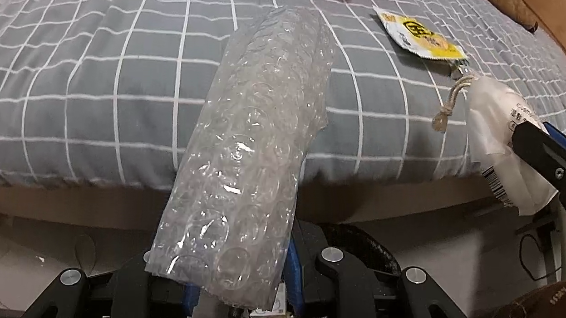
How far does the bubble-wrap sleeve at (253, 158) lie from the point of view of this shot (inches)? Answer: 3.3 in
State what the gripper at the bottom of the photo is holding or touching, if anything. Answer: The gripper at the bottom appears to be holding the end of a clear bubble-wrap package.
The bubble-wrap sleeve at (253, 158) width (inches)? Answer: 1.5 in
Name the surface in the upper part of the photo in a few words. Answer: Grey fabric with a white grid pattern.
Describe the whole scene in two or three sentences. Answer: A clear bubble-wrap package extends from the bottom of the view over the edge of a grey cloth surface with white grid lines. To the right are a yellow and white packet and a whitish plastic bag with a drawstring, next to a black mechanical part. More black gripper parts with silver round fasteners are visible along the bottom.
